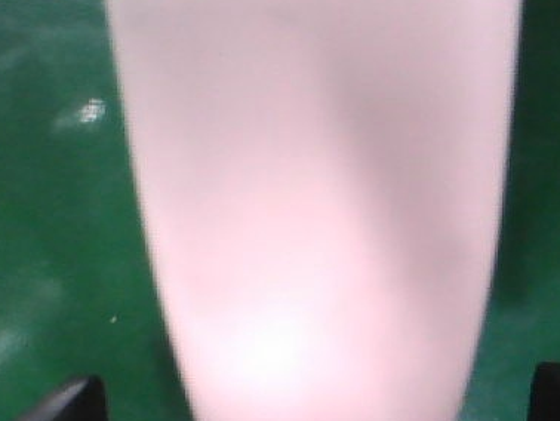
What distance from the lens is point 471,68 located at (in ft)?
0.284

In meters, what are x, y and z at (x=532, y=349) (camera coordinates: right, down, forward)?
(0.053, 0.029, 0.151)

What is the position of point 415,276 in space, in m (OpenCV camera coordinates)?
(0.017, 0.008, 0.092)

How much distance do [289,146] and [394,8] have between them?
0.019m

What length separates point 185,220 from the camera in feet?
0.300

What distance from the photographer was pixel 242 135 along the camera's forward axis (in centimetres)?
8.6

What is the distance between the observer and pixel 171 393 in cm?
15.8

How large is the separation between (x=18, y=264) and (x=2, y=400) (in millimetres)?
34

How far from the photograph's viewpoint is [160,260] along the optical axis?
97 mm

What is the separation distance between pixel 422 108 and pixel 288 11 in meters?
0.019

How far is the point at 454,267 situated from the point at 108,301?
8.0cm

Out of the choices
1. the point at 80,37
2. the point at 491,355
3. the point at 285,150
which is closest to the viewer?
the point at 285,150

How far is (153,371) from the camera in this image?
0.156 meters

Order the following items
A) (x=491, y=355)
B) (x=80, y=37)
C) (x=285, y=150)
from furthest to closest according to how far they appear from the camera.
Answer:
1. (x=491, y=355)
2. (x=80, y=37)
3. (x=285, y=150)

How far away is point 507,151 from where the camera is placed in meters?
0.133

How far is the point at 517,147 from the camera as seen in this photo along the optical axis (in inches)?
5.26

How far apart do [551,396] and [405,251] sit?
0.119 feet

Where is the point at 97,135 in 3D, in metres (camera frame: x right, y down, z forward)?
(-0.033, -0.013, 0.135)

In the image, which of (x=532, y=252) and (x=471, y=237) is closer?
(x=471, y=237)

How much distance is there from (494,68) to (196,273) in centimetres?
4.5

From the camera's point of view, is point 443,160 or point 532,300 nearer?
point 443,160

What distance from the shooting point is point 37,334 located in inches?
6.01

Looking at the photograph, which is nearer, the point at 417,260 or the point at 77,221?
the point at 417,260
